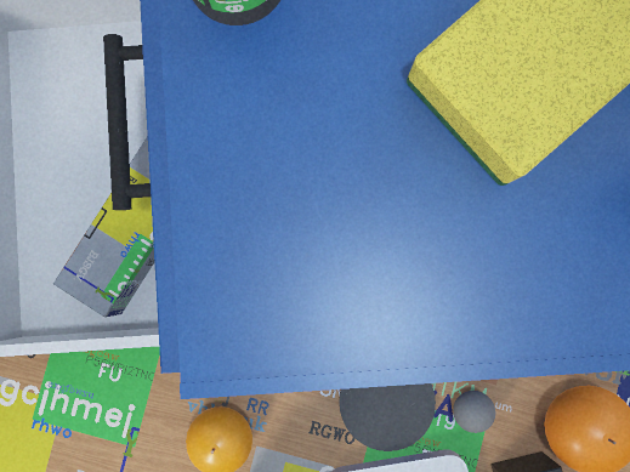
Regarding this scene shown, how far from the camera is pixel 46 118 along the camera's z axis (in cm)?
51.8

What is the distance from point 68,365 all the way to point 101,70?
0.299 metres

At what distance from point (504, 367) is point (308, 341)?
9.2cm

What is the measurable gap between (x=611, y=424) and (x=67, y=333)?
474 mm

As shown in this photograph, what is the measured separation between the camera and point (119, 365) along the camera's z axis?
0.621 m

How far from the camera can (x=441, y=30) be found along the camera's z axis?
0.982 feet

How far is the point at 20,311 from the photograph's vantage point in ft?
1.659

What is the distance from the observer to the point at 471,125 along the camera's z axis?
267 millimetres

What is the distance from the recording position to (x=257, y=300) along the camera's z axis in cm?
29.1

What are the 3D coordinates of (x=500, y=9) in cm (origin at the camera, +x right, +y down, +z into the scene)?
(8.0, -9.8, 26.8)

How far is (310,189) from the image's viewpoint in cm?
29.5

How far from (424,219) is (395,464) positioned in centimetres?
37.6

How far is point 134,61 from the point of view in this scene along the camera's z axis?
0.520 m

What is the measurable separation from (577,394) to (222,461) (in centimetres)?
33.1

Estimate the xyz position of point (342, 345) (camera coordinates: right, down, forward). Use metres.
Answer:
(0.013, 0.052, 0.290)

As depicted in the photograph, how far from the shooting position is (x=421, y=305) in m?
0.290

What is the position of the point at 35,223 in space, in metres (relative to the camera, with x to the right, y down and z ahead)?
(-0.234, -0.010, 0.512)

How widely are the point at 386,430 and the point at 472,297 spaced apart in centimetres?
35.8
